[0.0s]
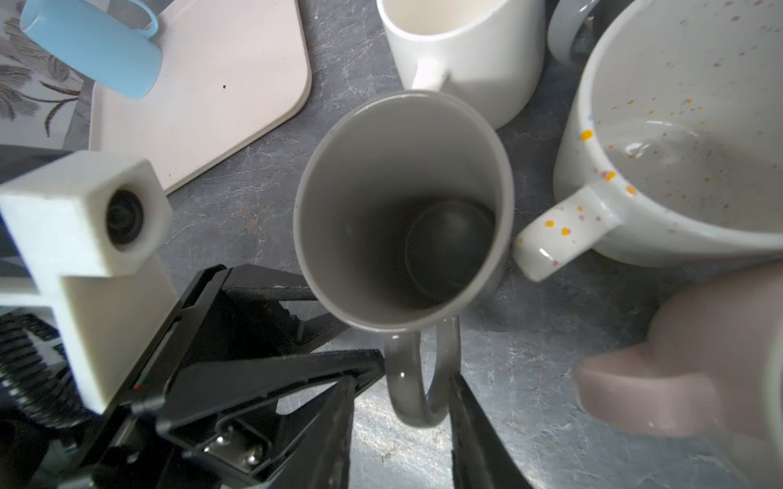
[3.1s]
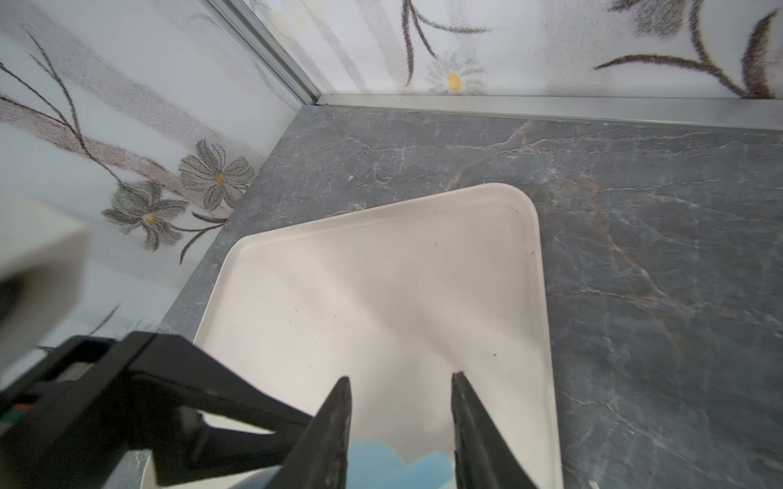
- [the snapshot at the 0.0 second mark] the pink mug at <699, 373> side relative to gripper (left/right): Right
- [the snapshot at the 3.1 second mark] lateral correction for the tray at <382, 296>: Left
